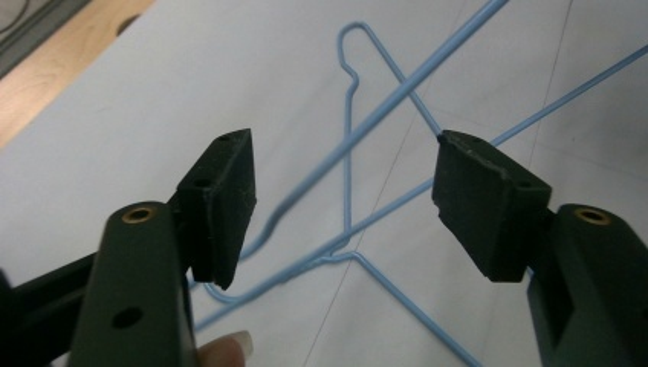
i need the depth for the point at column 130, row 268
Answer in inches.
2.4 inches

Tell me which of the point at column 182, row 196 and the point at column 572, row 146 is more distant from the lens.
The point at column 572, row 146

Compute the depth of the point at column 54, row 283 in camera coordinates. Answer in inches.
2.6 inches

Estimate the real-world distance between the point at column 130, row 268 and the point at column 353, row 48. Answer in inches.
11.4 inches

